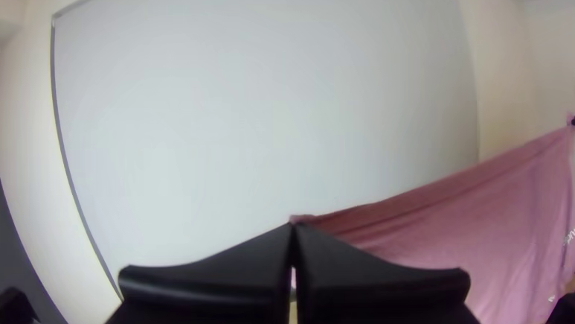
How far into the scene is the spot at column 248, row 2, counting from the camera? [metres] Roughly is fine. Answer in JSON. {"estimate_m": 0.52}
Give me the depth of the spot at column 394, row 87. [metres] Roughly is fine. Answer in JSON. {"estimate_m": 0.62}
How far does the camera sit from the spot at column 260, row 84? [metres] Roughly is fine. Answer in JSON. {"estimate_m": 0.58}
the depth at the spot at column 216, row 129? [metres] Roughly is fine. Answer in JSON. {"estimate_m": 0.60}
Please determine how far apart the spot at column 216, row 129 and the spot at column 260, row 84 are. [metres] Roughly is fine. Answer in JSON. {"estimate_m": 0.15}
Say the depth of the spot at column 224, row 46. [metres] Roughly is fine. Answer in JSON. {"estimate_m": 0.55}
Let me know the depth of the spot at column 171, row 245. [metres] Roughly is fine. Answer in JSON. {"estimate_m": 0.67}
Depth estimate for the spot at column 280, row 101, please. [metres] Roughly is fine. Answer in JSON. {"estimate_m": 0.60}
